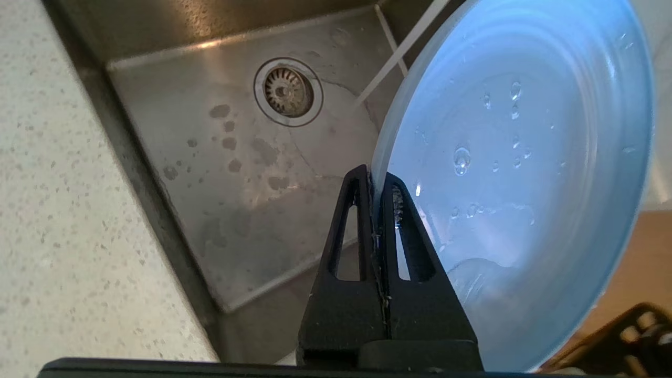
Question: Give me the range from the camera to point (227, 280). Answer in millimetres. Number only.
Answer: 484

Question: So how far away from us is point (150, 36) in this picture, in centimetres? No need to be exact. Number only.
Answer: 45

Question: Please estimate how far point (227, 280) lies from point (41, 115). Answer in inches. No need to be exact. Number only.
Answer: 12

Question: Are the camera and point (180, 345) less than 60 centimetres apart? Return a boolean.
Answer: True

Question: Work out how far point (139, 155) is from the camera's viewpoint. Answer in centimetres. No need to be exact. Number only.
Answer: 46

